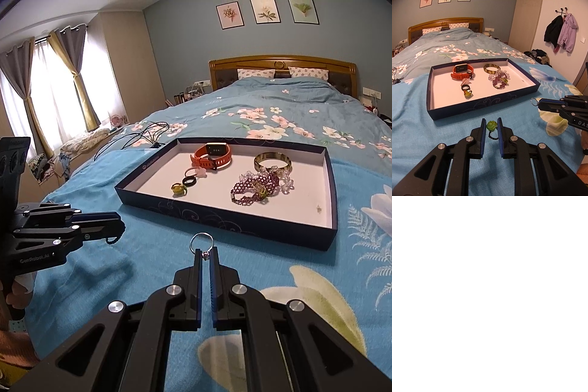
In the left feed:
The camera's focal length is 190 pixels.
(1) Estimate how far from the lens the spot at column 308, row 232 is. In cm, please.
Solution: I'd say 14.2 centimetres.
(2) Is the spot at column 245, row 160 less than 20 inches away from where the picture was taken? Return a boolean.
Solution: true
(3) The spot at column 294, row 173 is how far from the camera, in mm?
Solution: The camera is 249 millimetres from the spot at column 294, row 173.
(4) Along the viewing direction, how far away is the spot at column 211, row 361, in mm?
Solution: The camera is 95 millimetres from the spot at column 211, row 361.
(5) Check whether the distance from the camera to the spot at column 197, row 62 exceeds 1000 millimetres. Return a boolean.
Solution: true
